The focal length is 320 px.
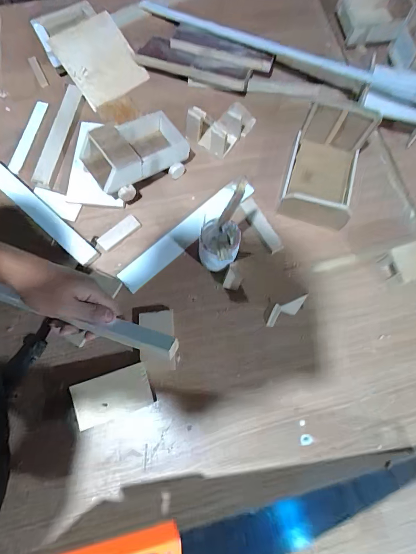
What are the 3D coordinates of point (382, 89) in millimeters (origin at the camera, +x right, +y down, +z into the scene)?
(330, -355, 613)

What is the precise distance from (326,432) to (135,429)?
0.962ft

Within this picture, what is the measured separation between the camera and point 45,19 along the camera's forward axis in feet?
2.20

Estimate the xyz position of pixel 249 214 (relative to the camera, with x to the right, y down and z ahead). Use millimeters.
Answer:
(76, -116, 599)

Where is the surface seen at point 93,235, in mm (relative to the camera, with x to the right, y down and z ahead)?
(-204, -75, 578)

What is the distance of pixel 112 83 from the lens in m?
0.68

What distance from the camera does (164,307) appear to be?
0.55 metres

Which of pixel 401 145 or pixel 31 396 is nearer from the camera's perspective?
pixel 31 396

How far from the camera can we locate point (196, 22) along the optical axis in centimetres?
67.5

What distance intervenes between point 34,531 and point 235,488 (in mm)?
288

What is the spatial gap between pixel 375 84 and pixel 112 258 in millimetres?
584

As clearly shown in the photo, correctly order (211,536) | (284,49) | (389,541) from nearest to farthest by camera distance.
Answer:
(211,536) < (389,541) < (284,49)

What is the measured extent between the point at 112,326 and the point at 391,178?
59.7 cm

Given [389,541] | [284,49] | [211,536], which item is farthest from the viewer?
[284,49]

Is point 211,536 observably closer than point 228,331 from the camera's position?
Yes

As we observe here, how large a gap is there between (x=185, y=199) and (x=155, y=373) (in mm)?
314

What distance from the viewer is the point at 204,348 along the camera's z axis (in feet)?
1.76

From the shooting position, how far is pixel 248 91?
2.259ft

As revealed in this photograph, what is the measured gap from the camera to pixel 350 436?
1.642 feet

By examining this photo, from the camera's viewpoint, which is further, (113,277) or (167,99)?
(167,99)

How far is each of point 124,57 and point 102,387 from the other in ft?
2.07

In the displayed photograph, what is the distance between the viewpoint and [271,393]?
0.51 metres

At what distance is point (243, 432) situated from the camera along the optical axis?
0.50m
